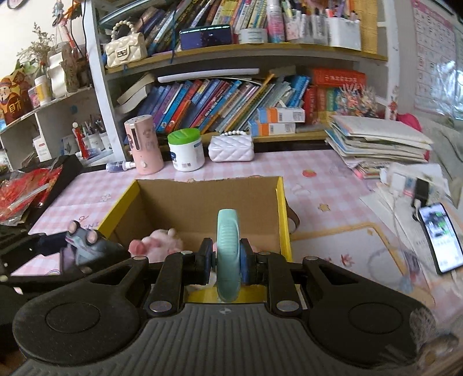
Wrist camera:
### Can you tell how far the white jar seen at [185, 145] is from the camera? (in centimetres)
54.8

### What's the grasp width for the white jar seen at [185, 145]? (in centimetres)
8.8

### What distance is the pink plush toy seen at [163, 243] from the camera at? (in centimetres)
29.0

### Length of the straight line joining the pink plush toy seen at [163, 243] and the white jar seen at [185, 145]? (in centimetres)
32.3

